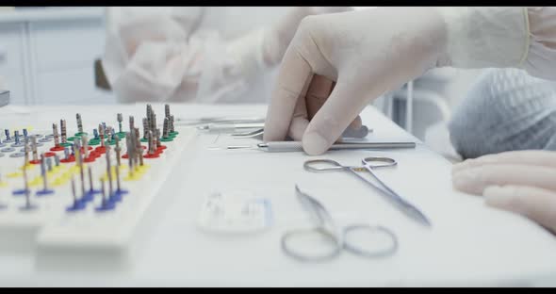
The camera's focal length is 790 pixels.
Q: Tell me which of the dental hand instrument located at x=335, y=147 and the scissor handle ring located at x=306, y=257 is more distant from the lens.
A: dental hand instrument
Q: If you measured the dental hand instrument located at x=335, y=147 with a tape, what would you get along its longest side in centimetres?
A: 15.6
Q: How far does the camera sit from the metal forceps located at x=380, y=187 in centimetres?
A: 52.4
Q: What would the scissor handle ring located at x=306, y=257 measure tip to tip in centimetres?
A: 3.4
